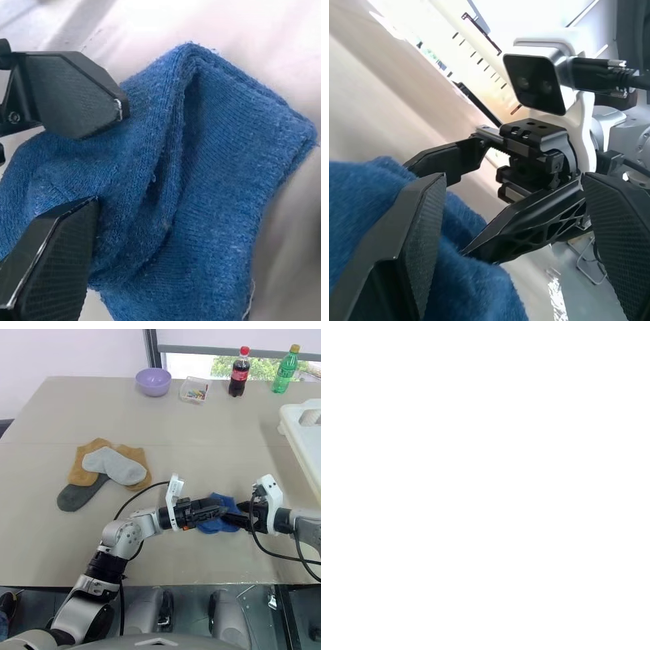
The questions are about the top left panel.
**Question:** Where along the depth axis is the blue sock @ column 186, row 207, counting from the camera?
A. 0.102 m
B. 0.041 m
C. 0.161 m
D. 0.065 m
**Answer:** A.

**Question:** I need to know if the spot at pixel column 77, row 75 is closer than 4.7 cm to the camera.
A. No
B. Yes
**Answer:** A.

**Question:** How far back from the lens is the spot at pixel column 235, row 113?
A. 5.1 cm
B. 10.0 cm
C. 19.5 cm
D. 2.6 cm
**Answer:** B.

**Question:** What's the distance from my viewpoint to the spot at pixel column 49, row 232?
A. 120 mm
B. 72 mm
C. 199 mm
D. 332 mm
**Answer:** B.

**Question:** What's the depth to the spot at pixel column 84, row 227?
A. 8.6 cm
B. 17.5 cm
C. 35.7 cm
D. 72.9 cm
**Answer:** A.

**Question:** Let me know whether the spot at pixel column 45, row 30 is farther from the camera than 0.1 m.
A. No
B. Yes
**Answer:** B.

